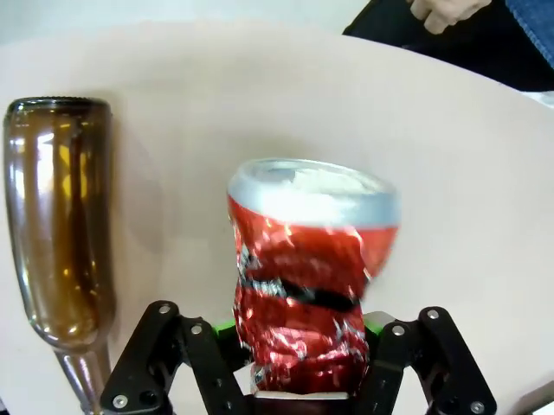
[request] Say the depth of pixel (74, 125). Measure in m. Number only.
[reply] 0.102
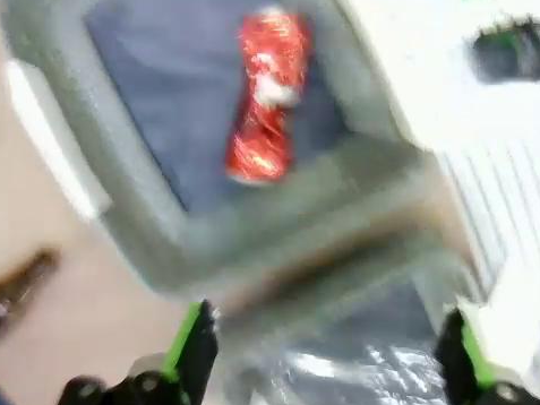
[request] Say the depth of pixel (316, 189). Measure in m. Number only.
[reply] 0.328
